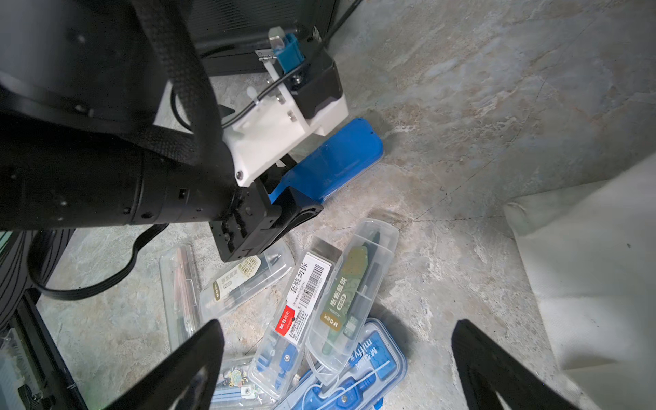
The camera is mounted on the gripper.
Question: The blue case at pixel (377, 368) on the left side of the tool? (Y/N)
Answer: N

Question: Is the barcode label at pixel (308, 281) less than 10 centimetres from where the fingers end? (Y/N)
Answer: N

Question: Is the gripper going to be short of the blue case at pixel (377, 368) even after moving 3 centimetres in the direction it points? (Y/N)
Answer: Y

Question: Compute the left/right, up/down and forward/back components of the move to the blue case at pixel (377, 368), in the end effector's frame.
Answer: 3.6 centimetres right, 11.5 centimetres down, 5.3 centimetres forward

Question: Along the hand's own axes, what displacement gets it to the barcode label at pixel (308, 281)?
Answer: 2.6 centimetres left, 8.4 centimetres down, 11.4 centimetres forward

